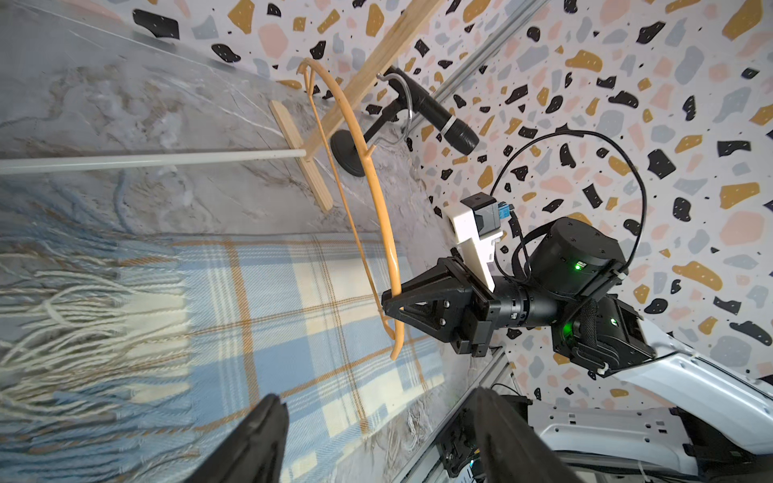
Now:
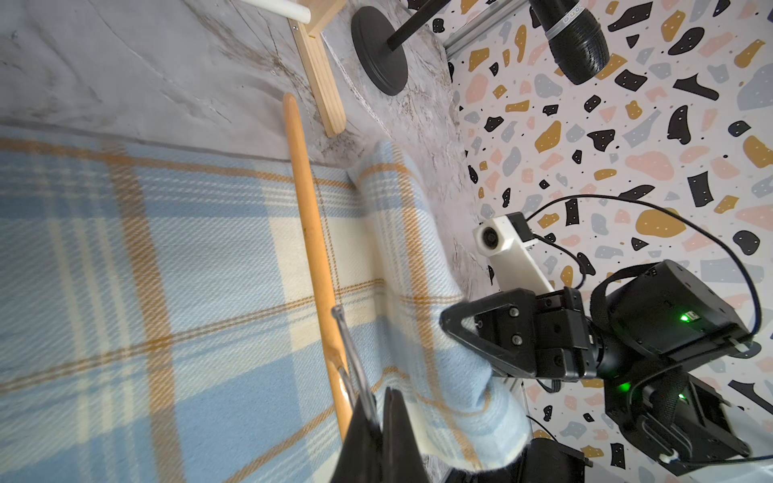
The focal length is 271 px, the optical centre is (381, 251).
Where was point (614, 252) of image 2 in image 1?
hidden
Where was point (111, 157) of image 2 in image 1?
[224, 243]
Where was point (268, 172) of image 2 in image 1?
[292, 240]
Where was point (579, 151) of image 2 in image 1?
[508, 183]
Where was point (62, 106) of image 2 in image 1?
[204, 226]
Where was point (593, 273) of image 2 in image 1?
hidden
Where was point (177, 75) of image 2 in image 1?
[244, 200]
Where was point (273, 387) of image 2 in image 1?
[301, 349]
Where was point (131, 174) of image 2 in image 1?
[233, 248]
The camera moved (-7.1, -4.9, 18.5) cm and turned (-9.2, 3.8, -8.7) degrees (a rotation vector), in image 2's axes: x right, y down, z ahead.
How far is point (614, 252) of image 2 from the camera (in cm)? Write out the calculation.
Match in image 1: hidden, so can't triangulate
Estimated depth ~ 54.4 cm
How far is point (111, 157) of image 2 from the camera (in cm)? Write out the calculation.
Match in image 1: (224, 243)
Lens distortion: small
With the camera's turn undone = (224, 243) rotated by (9.2, -3.8, 8.7) degrees = (201, 171)
Parallax in x = 201 - 111 = 90 px
Pixels from centre = 201 - 381 = -180 px
Depth = (focal length * move right - pixels from centre * move ahead) / parallax = (271 * (-7.1) - (-180) * 18.5) / 90 = (-1924.1 - (-3330)) / 90 = 1405.9 / 90 = 15.6 cm
